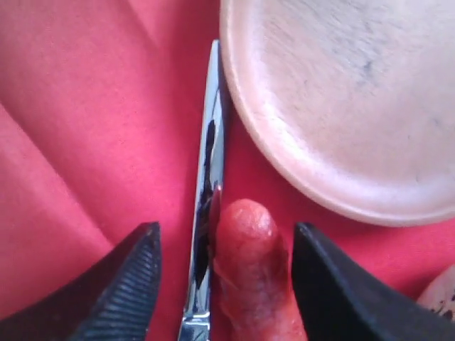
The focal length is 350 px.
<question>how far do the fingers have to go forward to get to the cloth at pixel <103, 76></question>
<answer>about 3.1 cm</answer>
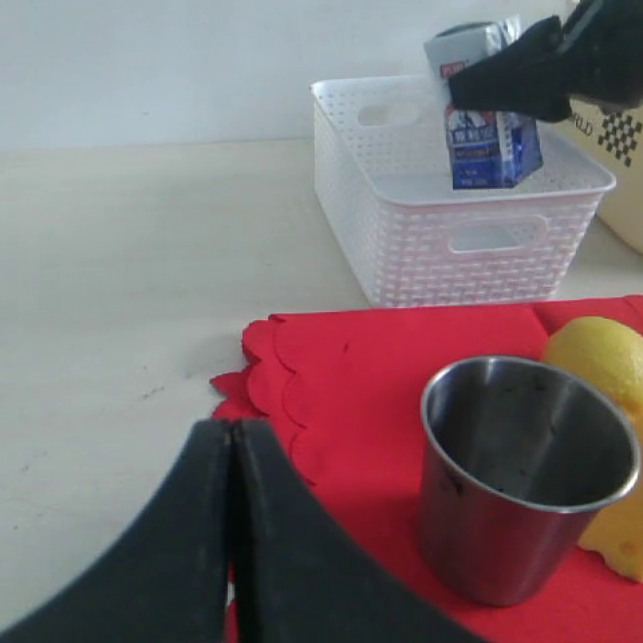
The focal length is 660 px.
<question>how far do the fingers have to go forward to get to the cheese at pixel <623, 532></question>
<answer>about 13.2 cm</answer>
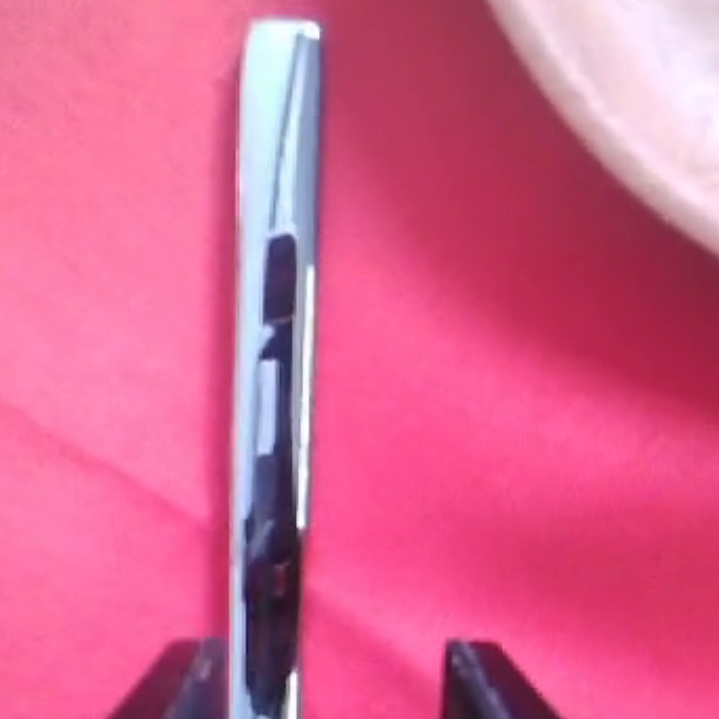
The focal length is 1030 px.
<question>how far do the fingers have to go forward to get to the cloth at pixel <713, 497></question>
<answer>about 2.2 cm</answer>
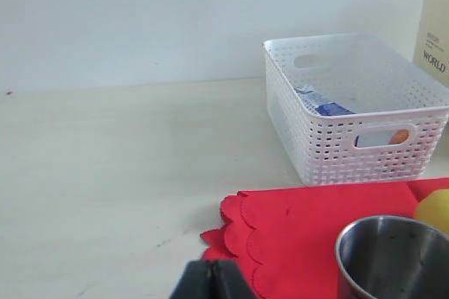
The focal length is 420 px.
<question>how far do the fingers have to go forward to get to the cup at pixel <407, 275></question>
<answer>about 14.8 cm</answer>
